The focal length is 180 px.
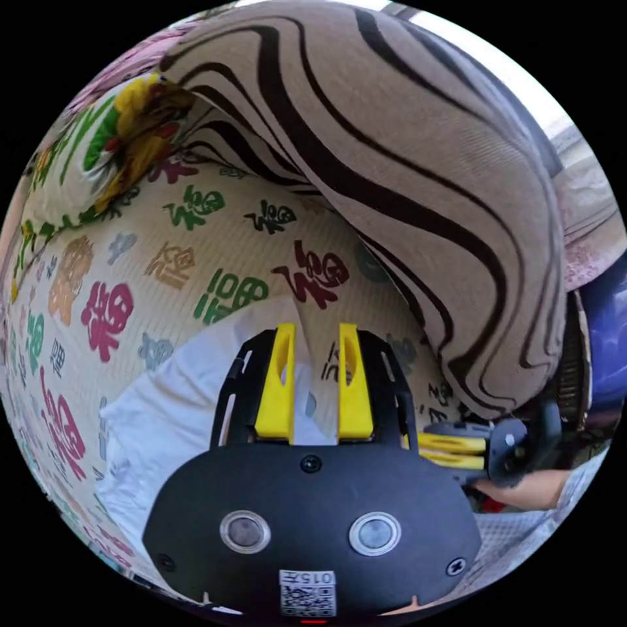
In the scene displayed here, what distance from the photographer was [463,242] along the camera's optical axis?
0.108 meters

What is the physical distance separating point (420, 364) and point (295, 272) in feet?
0.974

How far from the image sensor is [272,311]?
0.262 meters

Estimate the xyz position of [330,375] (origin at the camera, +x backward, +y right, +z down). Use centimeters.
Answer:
(-26.7, 2.0, 8.4)

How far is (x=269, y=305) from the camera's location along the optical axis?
10.36 inches

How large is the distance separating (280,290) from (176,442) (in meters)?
0.264

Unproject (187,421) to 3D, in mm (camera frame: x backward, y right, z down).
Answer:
(-180, -165, 130)

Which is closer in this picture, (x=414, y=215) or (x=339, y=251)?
(x=414, y=215)

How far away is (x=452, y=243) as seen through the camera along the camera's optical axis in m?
0.115

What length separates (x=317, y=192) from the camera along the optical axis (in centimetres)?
30.8

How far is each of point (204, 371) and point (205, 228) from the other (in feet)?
0.746

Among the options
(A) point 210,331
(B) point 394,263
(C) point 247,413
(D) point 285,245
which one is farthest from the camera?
(D) point 285,245

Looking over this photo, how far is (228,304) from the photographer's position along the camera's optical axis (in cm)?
24.4

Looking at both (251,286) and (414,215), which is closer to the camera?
(414,215)

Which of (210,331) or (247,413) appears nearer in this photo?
(247,413)

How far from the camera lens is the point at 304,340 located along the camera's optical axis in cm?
26.5

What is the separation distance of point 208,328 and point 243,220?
194mm

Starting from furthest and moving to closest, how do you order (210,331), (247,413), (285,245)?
(285,245)
(210,331)
(247,413)

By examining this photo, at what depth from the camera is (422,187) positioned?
97 mm

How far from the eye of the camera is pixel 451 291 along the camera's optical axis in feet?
0.475

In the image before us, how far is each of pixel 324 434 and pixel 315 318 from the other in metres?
0.174

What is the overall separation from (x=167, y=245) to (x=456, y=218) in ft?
1.214

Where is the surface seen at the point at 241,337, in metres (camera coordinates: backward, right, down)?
(-0.237, -0.101, 0.025)
